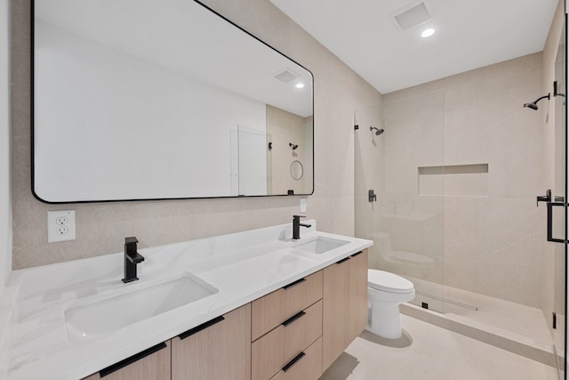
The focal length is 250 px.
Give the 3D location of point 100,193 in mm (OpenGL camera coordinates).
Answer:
(-760, -15, -1015)

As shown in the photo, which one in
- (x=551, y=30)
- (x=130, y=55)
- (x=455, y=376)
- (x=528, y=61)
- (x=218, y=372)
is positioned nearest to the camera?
(x=218, y=372)

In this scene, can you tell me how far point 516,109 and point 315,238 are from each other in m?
2.50

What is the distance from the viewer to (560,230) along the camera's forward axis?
127 cm

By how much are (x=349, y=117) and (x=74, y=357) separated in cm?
266

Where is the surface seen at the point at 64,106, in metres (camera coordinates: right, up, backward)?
(-0.84, 0.32, -0.93)

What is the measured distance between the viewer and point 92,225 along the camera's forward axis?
39.6 inches

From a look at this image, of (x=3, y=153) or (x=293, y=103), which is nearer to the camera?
(x=3, y=153)

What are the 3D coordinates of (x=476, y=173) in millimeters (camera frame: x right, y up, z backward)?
(2129, 178, -2723)

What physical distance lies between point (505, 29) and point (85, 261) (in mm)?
3218

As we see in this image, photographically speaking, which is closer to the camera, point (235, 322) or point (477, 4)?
point (235, 322)

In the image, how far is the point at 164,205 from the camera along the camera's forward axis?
1.21 metres

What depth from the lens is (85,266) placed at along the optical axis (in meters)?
0.96

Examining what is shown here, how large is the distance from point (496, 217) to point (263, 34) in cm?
289

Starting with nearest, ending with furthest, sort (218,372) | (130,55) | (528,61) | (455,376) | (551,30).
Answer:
(218,372)
(130,55)
(455,376)
(551,30)
(528,61)

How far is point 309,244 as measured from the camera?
73.1 inches

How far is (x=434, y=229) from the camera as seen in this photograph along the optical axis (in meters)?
2.49

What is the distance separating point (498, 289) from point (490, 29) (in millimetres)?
2482

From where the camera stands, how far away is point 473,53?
236cm

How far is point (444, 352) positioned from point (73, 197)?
256 centimetres

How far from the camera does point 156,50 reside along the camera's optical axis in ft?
3.87

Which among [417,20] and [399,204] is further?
[399,204]

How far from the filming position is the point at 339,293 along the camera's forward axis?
1.45 meters
